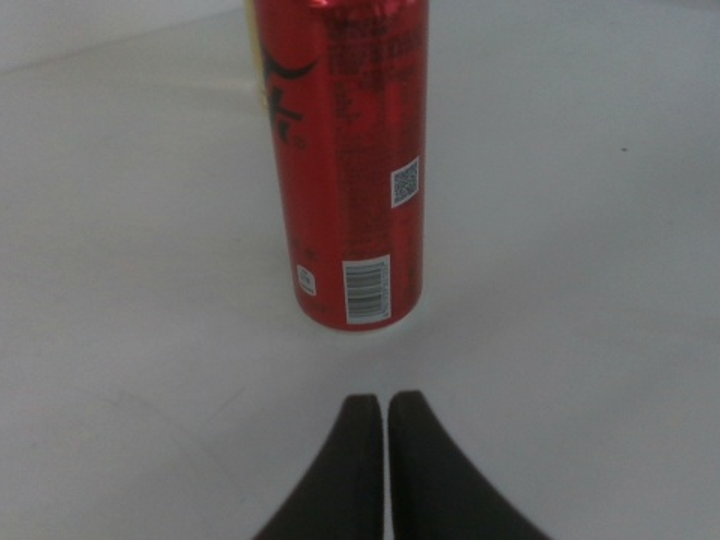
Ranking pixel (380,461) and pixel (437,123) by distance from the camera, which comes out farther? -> pixel (437,123)
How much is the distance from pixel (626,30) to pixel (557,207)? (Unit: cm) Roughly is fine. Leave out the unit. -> 25
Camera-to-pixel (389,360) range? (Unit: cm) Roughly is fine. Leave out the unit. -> 28
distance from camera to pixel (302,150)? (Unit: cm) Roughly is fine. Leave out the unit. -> 23
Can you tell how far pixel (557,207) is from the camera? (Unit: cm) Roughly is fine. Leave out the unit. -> 35
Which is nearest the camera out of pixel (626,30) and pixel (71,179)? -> pixel (71,179)
